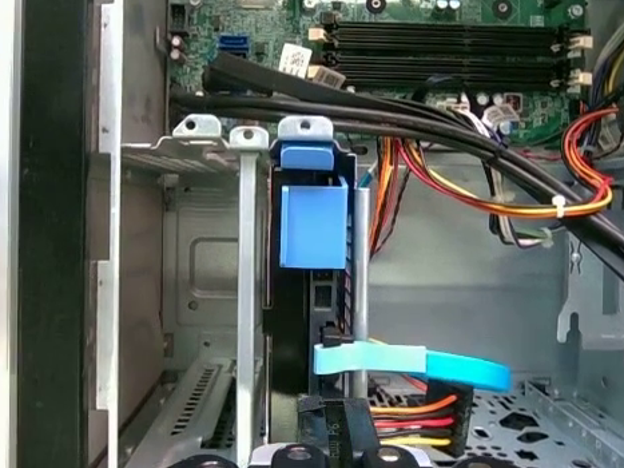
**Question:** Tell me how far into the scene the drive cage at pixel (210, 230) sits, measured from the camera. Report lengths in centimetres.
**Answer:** The drive cage at pixel (210, 230) sits about 31.8 cm away.

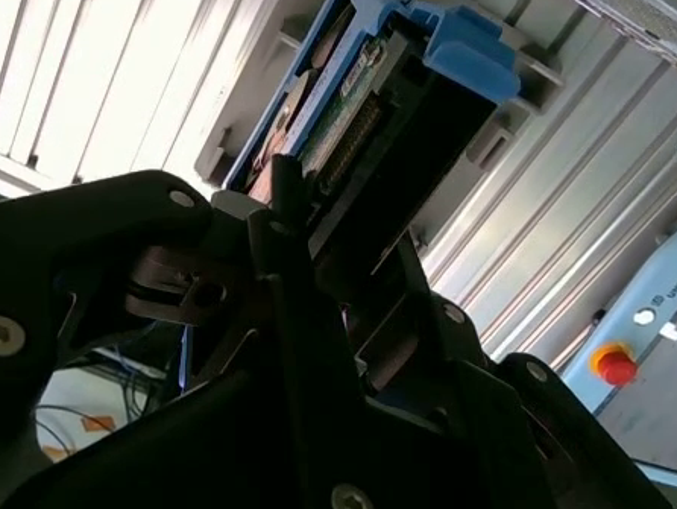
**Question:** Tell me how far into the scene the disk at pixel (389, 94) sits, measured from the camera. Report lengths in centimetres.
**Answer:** The disk at pixel (389, 94) sits about 12.6 cm away.

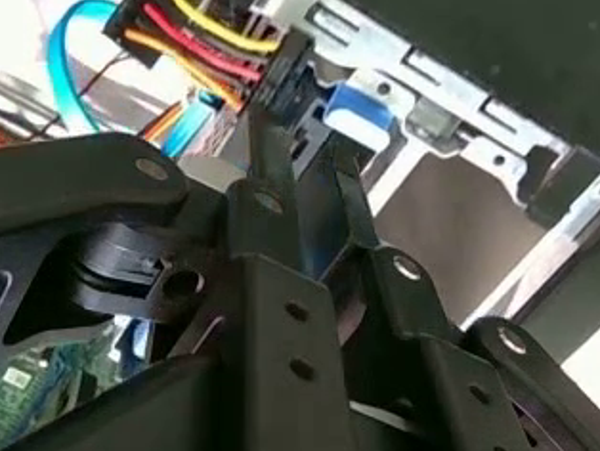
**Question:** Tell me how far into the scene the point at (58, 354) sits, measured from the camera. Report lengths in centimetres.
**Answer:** The point at (58, 354) sits about 38.9 cm away.

